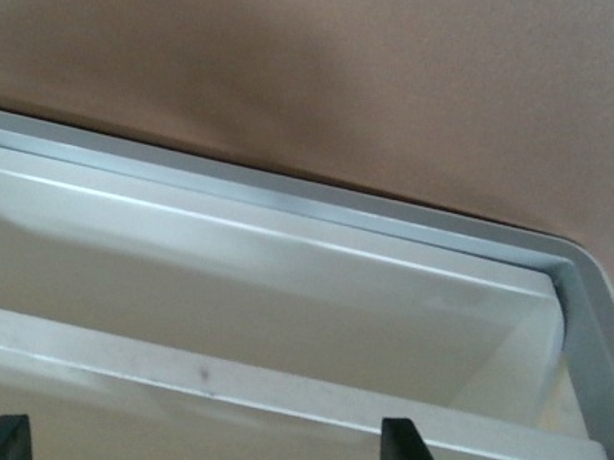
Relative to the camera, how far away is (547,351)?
22.3 centimetres

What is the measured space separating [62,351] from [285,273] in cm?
9.3

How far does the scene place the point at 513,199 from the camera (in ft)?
0.746

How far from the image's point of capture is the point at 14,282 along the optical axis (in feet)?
0.794

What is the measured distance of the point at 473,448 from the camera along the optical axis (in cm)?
17.3

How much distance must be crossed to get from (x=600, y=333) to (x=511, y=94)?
8.5 cm

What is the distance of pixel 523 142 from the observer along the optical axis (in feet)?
0.688

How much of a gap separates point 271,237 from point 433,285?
0.062 m

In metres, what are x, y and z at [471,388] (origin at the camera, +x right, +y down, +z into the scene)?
(0.069, 0.068, 0.263)

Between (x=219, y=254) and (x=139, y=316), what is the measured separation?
0.056 meters

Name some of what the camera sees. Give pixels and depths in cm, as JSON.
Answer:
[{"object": "shallow white plastic drawer", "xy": [210, 310], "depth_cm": 24.7}]

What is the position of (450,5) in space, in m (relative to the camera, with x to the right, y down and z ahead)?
(0.042, -0.066, 0.180)

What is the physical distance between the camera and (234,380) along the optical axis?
16.7 cm

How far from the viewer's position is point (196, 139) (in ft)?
0.722

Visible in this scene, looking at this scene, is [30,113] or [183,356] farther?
[30,113]

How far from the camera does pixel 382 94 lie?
0.661ft

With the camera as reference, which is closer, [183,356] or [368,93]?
[183,356]

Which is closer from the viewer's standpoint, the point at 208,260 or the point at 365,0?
the point at 365,0
